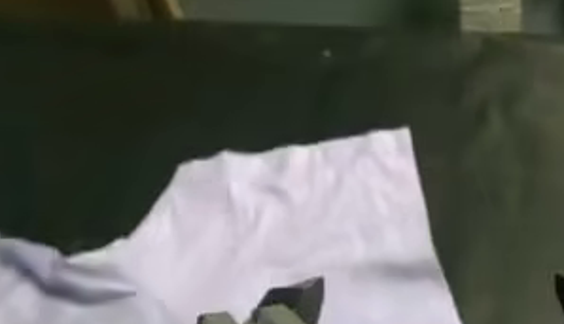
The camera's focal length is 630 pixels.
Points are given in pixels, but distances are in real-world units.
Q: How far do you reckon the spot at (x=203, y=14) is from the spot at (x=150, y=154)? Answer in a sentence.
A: As the crow flies, the spot at (x=203, y=14) to the spot at (x=150, y=154) is 2.006 m.
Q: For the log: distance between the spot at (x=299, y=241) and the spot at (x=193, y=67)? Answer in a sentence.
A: The distance of the spot at (x=299, y=241) from the spot at (x=193, y=67) is about 0.213 m.
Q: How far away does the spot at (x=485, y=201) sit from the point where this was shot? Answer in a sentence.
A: The camera is separated from the spot at (x=485, y=201) by 0.340 m.
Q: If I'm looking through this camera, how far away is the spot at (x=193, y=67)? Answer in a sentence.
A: The camera sees the spot at (x=193, y=67) at a depth of 0.511 m.
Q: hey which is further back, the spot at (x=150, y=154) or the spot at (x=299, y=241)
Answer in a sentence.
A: In this photo, of the spot at (x=150, y=154) and the spot at (x=299, y=241), the more distant one is the spot at (x=150, y=154).
